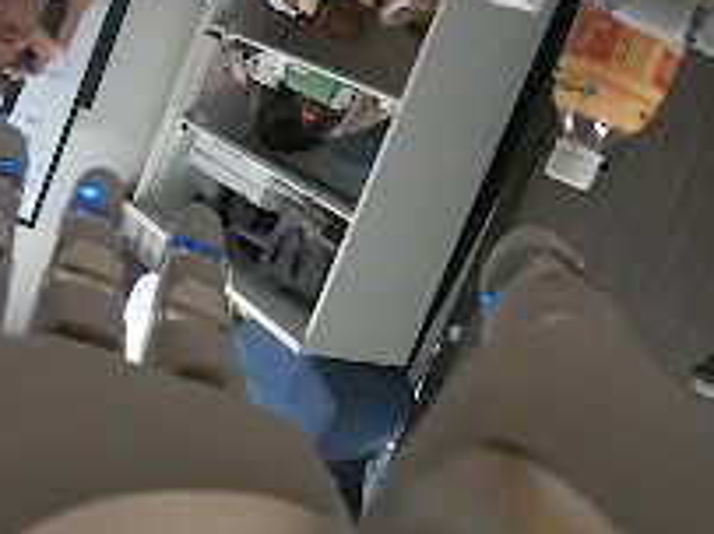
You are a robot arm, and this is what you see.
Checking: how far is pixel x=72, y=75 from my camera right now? 2.10 m
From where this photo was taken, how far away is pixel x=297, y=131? 2.37 m
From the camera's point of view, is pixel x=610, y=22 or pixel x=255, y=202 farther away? Pixel x=255, y=202
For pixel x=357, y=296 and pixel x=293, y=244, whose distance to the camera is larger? Pixel x=293, y=244
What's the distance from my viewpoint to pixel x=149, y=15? 2.44 m
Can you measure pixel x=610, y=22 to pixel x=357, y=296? 1.52 m
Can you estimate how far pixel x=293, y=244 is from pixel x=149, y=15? 0.87 m
